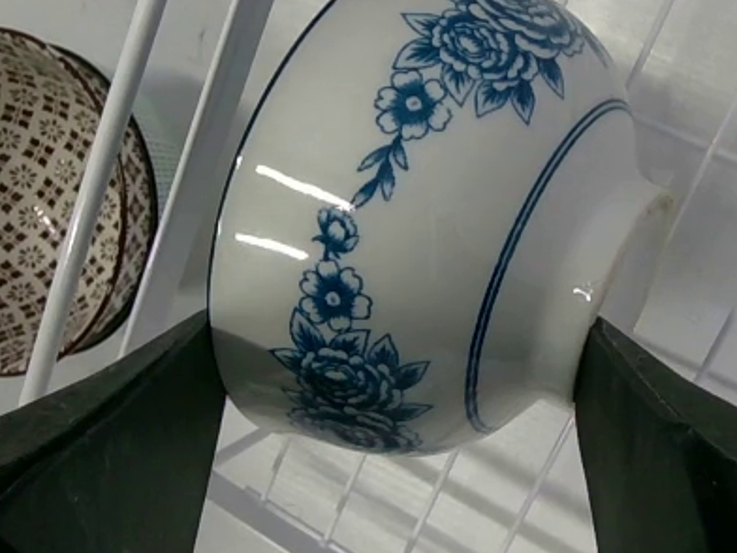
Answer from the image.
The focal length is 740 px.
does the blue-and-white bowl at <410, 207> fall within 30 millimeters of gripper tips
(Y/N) N
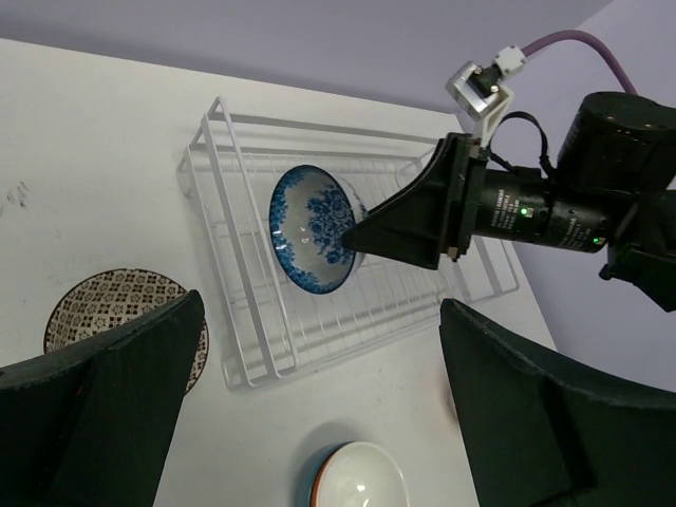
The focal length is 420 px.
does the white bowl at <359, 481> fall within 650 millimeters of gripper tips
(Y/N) Y
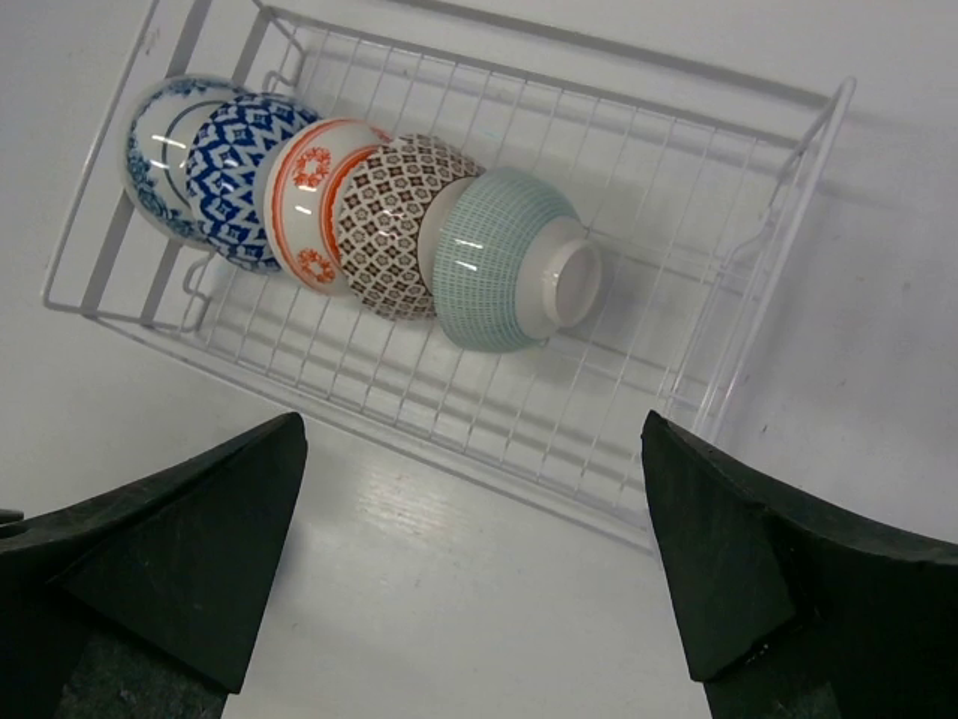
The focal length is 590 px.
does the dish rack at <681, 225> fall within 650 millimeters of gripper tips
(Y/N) Y
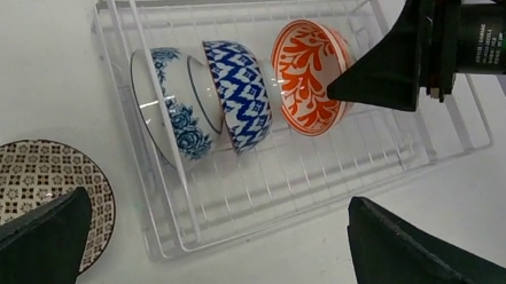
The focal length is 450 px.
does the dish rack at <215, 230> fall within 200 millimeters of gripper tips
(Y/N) N
